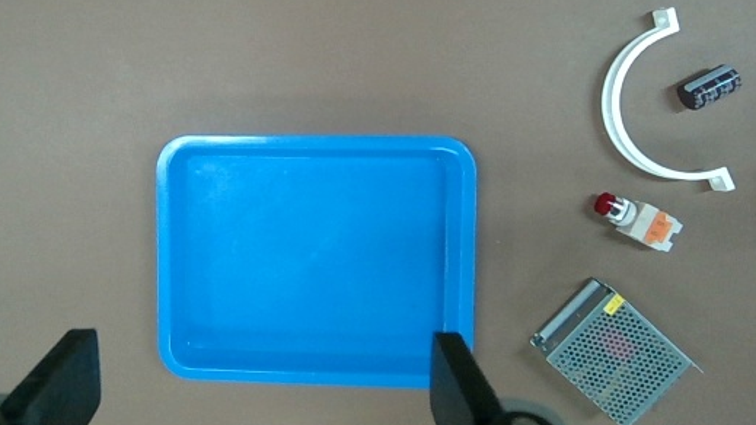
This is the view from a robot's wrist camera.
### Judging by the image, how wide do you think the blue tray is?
About 33.1 centimeters.

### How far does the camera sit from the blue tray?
About 61.8 centimeters.

